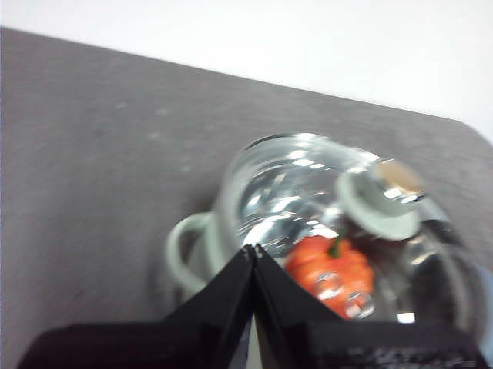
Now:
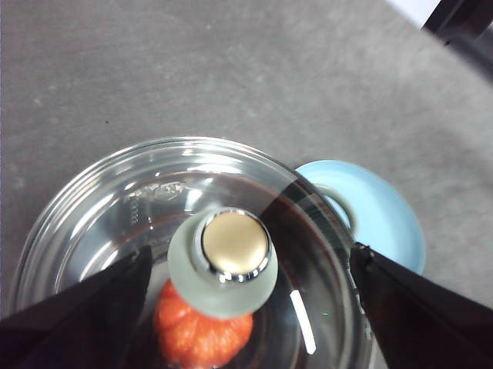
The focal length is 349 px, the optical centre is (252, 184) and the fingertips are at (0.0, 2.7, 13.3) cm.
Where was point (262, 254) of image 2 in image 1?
[421, 189]
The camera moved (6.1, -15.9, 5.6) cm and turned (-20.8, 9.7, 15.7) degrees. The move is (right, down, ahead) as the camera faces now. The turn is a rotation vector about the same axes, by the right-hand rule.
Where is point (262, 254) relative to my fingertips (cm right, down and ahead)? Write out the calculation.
Match in image 1: (421, 189)
Lens distortion: small
With the camera's turn undone = (421, 189) rotated by (20.8, -9.7, -15.7) degrees = (341, 22)
Parallax in y = 22 - 254 = -232 px
Pixels from centre = 22 - 184 = -162 px
Depth = (focal length * move down - pixels from centre * move ahead) / parallax = (349 * (-15.9) - (-162) * 5.6) / (-232) = (-5549.1 - (-907.2)) / (-232) = -4641.9 / (-232) = 20.0 cm
Right of the camera = (x - centre x) * depth / focal length = (262 - 252) * 20.0 / 349 = 0.6 cm
Down from the camera = (y - centre y) * depth / focal length = (254 - 184) * 20.0 / 349 = 4.0 cm
From the fingertips = (right, down, depth) - fingertips = (0.6, 4.0, 20.0) - (0.0, 2.7, 13.3) = (0.6, 1.3, 6.7) cm
Between the fingers? no
